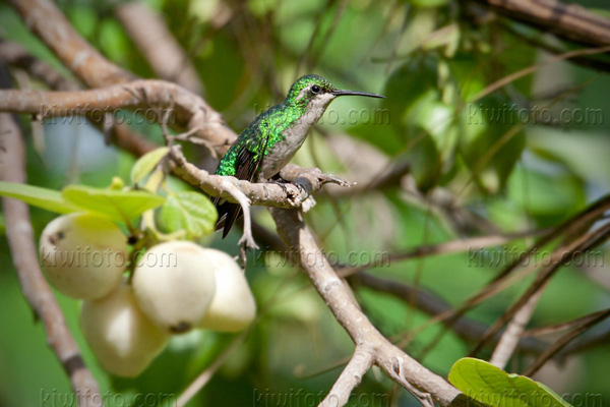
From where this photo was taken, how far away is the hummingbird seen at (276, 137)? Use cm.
Close to 36.0 cm.
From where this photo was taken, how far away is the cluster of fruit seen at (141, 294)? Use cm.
Close to 27.9 cm.
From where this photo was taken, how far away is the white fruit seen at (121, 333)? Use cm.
Close to 28.5 cm.
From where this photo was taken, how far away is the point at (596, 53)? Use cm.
Close to 35.5 cm.
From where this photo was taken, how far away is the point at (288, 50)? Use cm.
Close to 48.6 cm.
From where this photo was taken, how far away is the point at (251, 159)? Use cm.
Close to 35.1 cm.
